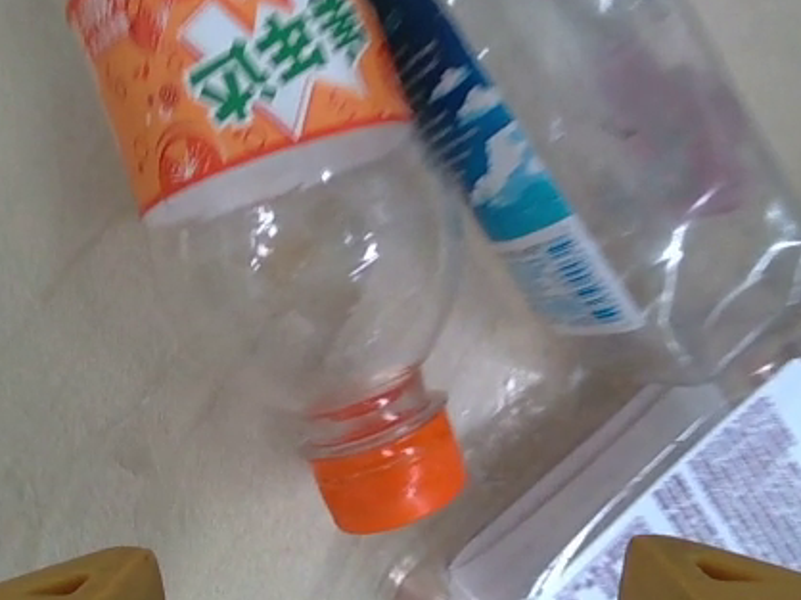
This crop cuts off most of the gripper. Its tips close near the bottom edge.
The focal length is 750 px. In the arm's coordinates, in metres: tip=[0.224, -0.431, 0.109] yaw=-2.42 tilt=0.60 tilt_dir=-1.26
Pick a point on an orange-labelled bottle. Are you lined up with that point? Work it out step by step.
Orange-labelled bottle: at (263, 171)
Where the gripper would land if lowered straight down: (285, 474)
Offset right in the picture ≈ -0.012 m
Offset up in the picture ≈ 0.059 m
Picture right, in the arm's axes = (cos(yaw), sin(yaw)) = (cos(-2.42), sin(-2.42)) = (-0.751, -0.661)
Picture up, in the arm's axes = (-sin(yaw), cos(yaw)) = (0.661, -0.751)
Move = offset right × picture right + offset up × picture up = -0.012 × (-0.751, -0.661) + 0.059 × (0.661, -0.751) = (0.048, -0.036) m
Goal = tip + move = (0.224, -0.431) + (0.048, -0.036) = (0.272, -0.467) m
Distance to move = √(0.048² + (-0.036)²) = 0.060 m
Lined up (within 0.02 m)? 0.060 ≥ 0.02, so no
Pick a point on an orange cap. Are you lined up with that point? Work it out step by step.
Orange cap: at (388, 468)
Where the gripper would land if lowered straight down: (285, 474)
Offset right in the picture ≈ 0.014 m
Offset up in the picture ≈ 0.007 m
Picture right, in the arm's axes = (cos(yaw), sin(yaw)) = (cos(-2.42), sin(-2.42)) = (-0.751, -0.661)
Picture up, in the arm's axes = (-sin(yaw), cos(yaw)) = (0.661, -0.751)
Move = offset right × picture right + offset up × picture up = 0.014 × (-0.751, -0.661) + 0.007 × (0.661, -0.751) = (-0.006, -0.015) m
Goal = tip + move = (0.224, -0.431) + (-0.006, -0.015) = (0.218, -0.446) m
Distance to move = √((-0.006)² + (-0.015)²) = 0.016 m
Lined up (within 0.02 m)? 0.016 < 0.02, so yes
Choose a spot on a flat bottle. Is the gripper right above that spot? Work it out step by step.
Flat bottle: at (732, 516)
Where the gripper would land if lowered straight down: (285, 474)
Offset right in the picture ≈ 0.095 m
Offset up in the picture ≈ -0.007 m
Picture right, in the arm's axes = (cos(yaw), sin(yaw)) = (cos(-2.42), sin(-2.42)) = (-0.751, -0.661)
Picture up, in the arm's axes = (-sin(yaw), cos(yaw)) = (0.661, -0.751)
Move = offset right × picture right + offset up × picture up = 0.095 × (-0.751, -0.661) + (-0.007) × (0.661, -0.751) = (-0.076, -0.058) m
Goal = tip + move = (0.224, -0.431) + (-0.076, -0.058) = (0.148, -0.489) m
Distance to move = √((-0.076)² + (-0.058)²) = 0.096 m
Lined up (within 0.02 m)? 0.096 ≥ 0.02, so no
